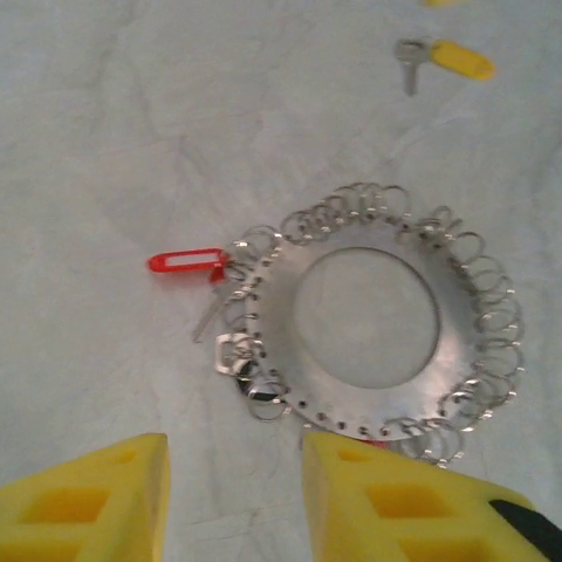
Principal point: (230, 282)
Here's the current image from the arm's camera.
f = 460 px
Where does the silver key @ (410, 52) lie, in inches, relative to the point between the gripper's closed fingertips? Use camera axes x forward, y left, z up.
(9.8, -5.3, 8.2)
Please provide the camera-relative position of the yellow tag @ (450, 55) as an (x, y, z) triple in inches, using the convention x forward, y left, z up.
(13.3, -6.4, 6.6)
